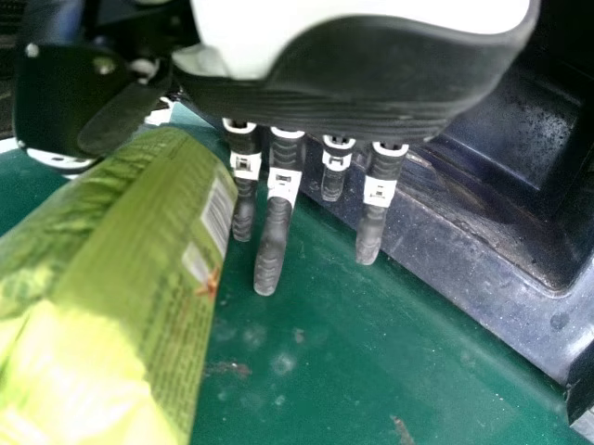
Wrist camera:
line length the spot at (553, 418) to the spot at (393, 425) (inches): 4
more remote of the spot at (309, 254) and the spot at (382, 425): spot at (309, 254)
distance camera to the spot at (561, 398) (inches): 6
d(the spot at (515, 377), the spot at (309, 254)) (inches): 5
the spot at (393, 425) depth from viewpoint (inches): 4
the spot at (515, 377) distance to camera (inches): 6
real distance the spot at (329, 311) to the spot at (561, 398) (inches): 6
